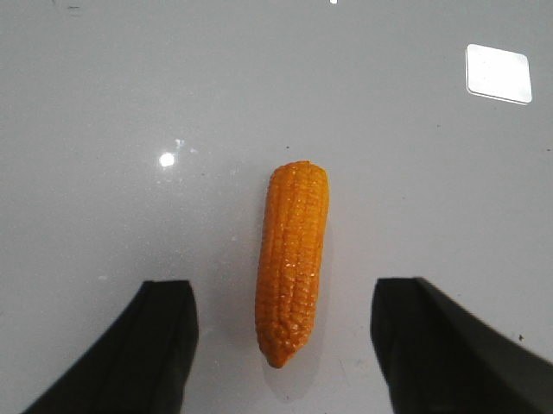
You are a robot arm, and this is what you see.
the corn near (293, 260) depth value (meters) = 0.261
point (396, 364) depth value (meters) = 0.094
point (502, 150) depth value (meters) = 0.367
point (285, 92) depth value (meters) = 0.375
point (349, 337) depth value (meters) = 0.281
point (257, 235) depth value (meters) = 0.309
